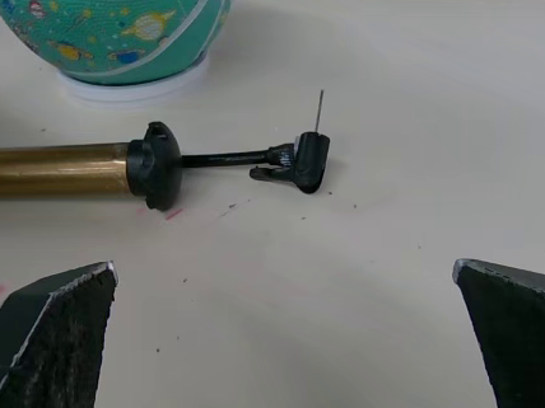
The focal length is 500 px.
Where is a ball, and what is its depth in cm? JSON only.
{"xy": [117, 14], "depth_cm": 28.2}
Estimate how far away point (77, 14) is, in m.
0.286
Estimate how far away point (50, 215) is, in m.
0.262
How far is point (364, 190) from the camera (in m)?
0.250
